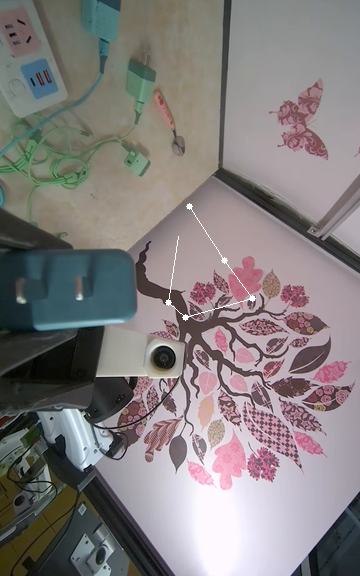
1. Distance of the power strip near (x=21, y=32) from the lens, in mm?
251 millimetres.
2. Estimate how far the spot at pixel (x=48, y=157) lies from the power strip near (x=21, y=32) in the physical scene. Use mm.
158 millimetres.
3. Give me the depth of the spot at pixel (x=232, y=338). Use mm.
756 millimetres.
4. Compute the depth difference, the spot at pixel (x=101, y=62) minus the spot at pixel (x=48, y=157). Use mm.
-54 millimetres.
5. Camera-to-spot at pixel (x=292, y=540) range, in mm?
602 millimetres.
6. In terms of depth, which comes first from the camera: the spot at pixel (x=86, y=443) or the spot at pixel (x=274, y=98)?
The spot at pixel (x=86, y=443).
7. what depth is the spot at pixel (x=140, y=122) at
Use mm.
464 millimetres.
